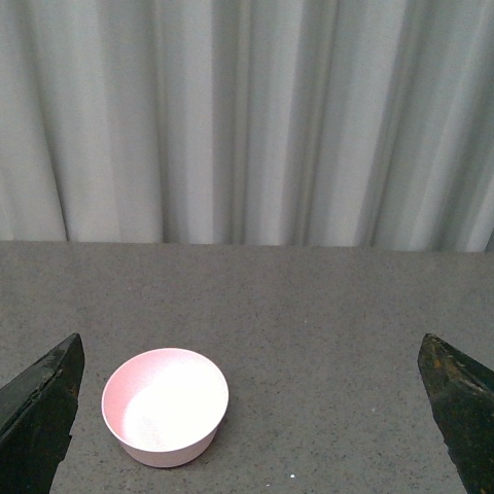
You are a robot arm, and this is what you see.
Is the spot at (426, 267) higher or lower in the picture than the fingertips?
In the picture, the spot at (426, 267) appears higher than the fingertips.
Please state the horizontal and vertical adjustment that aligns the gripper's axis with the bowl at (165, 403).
The sideways and vertical offset from the gripper's axis to the bowl at (165, 403) is 5.6cm left and 29.1cm down.
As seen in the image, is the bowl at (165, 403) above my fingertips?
No.
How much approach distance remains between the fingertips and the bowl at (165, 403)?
Along the tool axis, the bowl at (165, 403) sits beyond the tool tip by 22.2cm.
